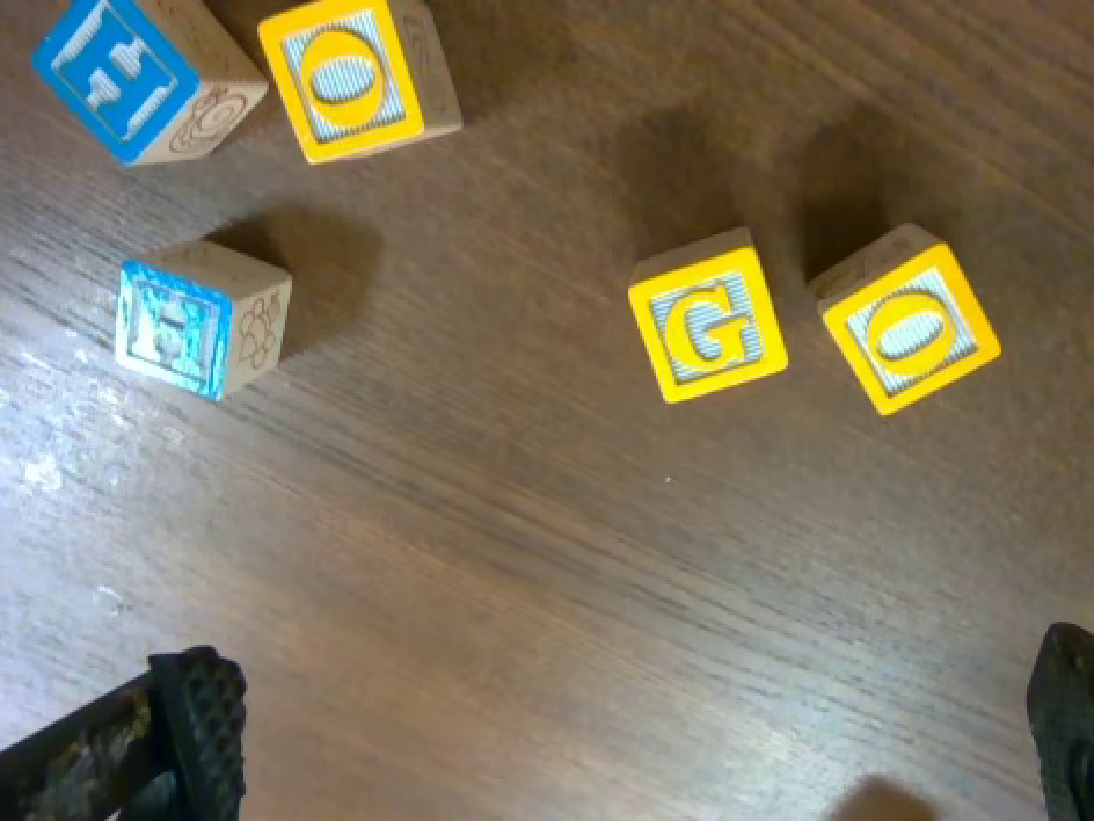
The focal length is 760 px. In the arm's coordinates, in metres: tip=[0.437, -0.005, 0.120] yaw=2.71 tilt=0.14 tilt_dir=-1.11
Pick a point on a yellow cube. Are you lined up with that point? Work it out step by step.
Yellow cube: at (898, 302)
Spot straight below the gripper: (661, 378)
Gap right in the image: about 0.053 m
Gap up in the image: about 0.030 m
Image right, in the arm's axes = (cos(yaw), sin(yaw)) = (cos(2.71), sin(2.71)) = (-0.908, 0.418)
Image up, in the arm's axes = (-sin(yaw), cos(yaw)) = (-0.418, -0.908)
Move = gap right * image right + gap up * image up = 0.053 * (-0.908, 0.418) + 0.030 * (-0.418, -0.908) = (-0.061, -0.005) m
Goal = tip + move = (0.437, -0.005) + (-0.061, -0.005) = (0.376, -0.010) m
Distance to move = sqrt((-0.061)^2 + (-0.005)^2) = 0.061 m
Lined up (within 0.02 m)? 0.061 >= 0.02, so no
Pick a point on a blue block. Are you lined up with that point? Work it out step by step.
Blue block: at (110, 61)
Spot straight below the gripper: (661, 378)
Gap right in the image: about -0.124 m
Gap up in the image: about 0.080 m
Image right, in the arm's axes = (cos(yaw), sin(yaw)) = (cos(2.71), sin(2.71)) = (-0.908, 0.418)
Image up, in the arm's axes = (-sin(yaw), cos(yaw)) = (-0.418, -0.908)
Move = gap right * image right + gap up * image up = -0.124 * (-0.908, 0.418) + 0.080 * (-0.418, -0.908) = (0.079, -0.124) m
Goal = tip + move = (0.437, -0.005) + (0.079, -0.124) = (0.516, -0.129) m
Distance to move = sqrt(0.079^2 + (-0.124)^2) = 0.147 m
Lined up (within 0.02 m)? 0.147 >= 0.02, so no
